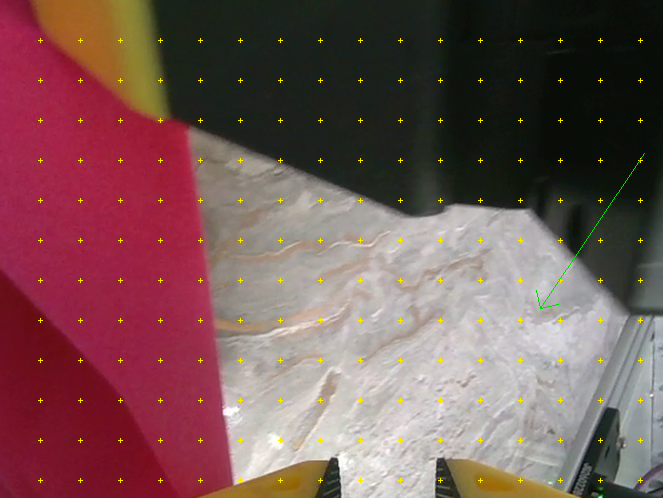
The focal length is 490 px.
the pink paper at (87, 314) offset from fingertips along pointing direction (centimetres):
0.7
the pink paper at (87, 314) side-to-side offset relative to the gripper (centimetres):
5.3 to the left
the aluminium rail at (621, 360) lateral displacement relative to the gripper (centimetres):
22.3 to the right
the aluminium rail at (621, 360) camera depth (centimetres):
46.4
